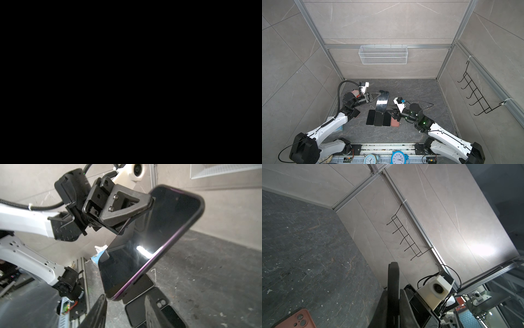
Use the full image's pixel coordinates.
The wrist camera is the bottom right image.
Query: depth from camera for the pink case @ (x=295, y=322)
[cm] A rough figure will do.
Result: Approx. 26 cm.
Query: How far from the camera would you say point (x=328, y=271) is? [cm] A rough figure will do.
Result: Approx. 42 cm.
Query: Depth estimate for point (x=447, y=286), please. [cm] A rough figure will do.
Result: Approx. 18 cm.
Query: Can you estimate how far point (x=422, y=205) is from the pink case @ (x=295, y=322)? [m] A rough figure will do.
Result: Approx. 0.78 m.
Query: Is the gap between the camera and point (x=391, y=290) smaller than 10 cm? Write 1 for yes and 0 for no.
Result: 1
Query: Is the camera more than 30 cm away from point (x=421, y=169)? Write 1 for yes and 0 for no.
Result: 1
